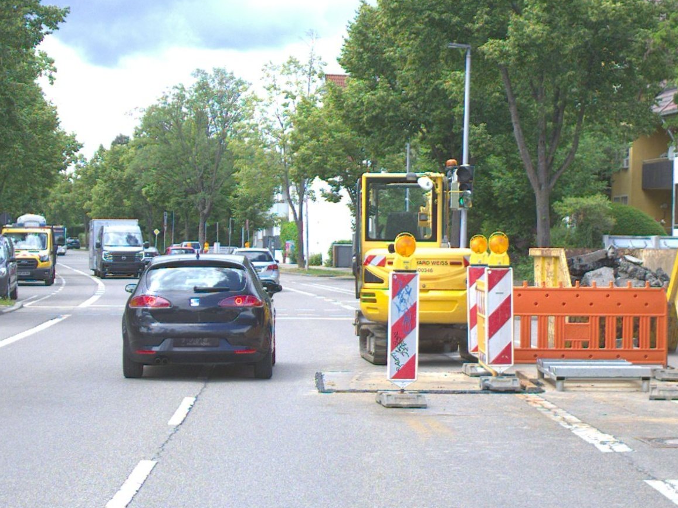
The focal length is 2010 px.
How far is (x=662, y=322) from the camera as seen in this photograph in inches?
934

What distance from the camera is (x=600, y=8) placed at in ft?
152

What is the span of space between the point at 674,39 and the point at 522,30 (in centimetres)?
452

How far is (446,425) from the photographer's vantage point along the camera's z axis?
57.4 ft

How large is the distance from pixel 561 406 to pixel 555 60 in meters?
28.4

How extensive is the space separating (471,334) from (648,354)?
11.7ft

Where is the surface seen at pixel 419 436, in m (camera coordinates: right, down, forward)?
(0.66, 1.49, 16.49)

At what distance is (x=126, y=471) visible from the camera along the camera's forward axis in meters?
13.7

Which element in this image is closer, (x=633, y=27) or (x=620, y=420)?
(x=620, y=420)

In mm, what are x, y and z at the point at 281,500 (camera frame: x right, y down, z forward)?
(-351, 1507, 12368)

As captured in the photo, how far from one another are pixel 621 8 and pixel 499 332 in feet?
82.1

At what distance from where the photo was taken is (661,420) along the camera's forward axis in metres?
18.1

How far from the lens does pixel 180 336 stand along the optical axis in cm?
2206

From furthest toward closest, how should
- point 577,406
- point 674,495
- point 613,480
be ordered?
point 577,406
point 613,480
point 674,495

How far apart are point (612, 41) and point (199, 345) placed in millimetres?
29022

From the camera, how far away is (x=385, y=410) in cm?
1904

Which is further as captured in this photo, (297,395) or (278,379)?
(278,379)

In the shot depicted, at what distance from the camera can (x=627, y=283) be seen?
29110mm

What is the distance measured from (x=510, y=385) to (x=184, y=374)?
15.5ft

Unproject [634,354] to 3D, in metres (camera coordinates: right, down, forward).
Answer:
(3.46, 1.18, 23.73)

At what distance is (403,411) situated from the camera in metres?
18.8

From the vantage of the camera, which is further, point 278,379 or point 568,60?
point 568,60

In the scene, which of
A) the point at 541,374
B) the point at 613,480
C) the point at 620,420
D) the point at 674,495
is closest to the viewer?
the point at 674,495
